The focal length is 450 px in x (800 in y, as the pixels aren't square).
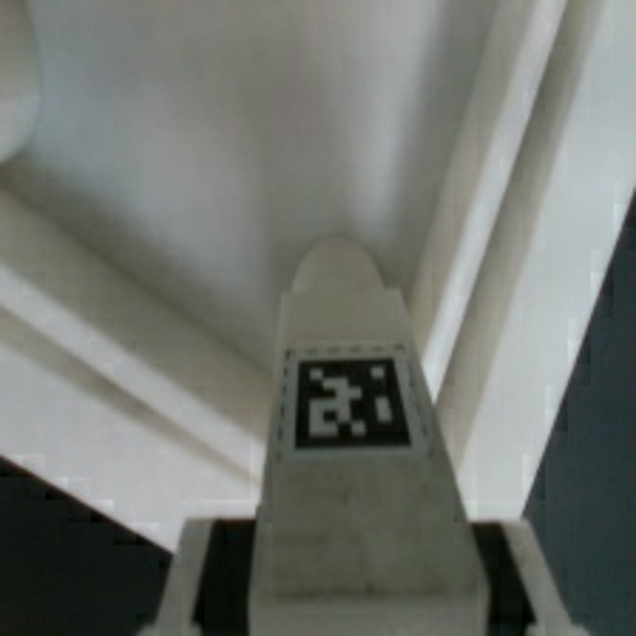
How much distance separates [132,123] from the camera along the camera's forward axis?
0.448 ft

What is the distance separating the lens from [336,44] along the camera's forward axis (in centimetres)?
13.1

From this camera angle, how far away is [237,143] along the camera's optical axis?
13.7 centimetres

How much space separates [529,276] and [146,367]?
0.342 feet

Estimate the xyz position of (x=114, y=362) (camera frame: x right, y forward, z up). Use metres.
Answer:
(-0.058, 0.125, -0.008)

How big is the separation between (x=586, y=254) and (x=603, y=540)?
0.08 metres

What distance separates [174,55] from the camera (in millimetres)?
132

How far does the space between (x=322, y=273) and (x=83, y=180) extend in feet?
0.25

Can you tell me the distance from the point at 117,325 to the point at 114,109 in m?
0.04

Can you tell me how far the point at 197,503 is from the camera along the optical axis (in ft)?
0.44

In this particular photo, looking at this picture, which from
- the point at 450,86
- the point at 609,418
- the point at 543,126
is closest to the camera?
the point at 543,126

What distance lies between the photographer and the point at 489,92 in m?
0.12

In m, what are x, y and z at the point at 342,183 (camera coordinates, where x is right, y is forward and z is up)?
(0.006, 0.139, 0.023)

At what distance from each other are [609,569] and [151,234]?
6.93 inches

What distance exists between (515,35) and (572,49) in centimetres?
1.3

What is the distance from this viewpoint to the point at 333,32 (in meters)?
0.13

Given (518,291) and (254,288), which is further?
(254,288)

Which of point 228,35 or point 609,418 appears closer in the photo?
point 228,35

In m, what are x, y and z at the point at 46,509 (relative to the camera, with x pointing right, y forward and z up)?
(-0.102, 0.166, -0.041)

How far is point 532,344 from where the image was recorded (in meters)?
0.12

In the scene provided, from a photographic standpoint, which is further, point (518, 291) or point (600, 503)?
point (600, 503)

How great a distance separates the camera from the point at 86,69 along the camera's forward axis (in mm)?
133

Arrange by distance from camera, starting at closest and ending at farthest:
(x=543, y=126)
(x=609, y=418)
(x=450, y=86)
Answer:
(x=543, y=126) < (x=450, y=86) < (x=609, y=418)
